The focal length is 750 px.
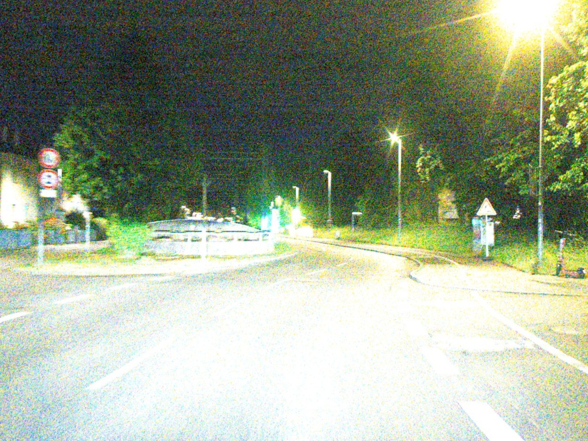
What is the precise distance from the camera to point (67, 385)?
699 cm

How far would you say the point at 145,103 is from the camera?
27.6 m

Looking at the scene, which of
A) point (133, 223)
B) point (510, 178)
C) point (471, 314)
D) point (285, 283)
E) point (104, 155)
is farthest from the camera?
point (510, 178)

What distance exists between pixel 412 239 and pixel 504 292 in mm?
40857

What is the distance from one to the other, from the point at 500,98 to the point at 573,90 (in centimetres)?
2045

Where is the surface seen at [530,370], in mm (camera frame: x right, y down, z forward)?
(2525, 1529, 8180)

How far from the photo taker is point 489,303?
15462 mm

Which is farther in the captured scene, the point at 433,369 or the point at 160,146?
the point at 160,146

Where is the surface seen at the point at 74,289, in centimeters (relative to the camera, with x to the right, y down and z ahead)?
(-509, 153, 1724)

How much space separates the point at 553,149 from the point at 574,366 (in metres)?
20.5

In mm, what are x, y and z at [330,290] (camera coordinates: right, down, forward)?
(891, 1632, 18299)

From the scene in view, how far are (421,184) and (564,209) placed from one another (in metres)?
17.3

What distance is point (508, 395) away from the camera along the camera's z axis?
698 cm

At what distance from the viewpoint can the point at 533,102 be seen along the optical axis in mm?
32916

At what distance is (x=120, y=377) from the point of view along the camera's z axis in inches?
293

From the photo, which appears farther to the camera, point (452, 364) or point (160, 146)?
point (160, 146)

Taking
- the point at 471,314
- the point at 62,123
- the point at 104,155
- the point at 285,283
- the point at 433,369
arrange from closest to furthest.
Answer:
the point at 433,369 < the point at 471,314 < the point at 285,283 < the point at 62,123 < the point at 104,155

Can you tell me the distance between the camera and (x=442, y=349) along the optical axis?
949 cm

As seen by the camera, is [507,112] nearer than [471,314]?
No

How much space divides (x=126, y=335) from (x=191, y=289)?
25.6ft

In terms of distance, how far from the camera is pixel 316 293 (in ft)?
57.9

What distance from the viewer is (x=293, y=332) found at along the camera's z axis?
10733mm

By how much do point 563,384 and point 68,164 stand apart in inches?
899
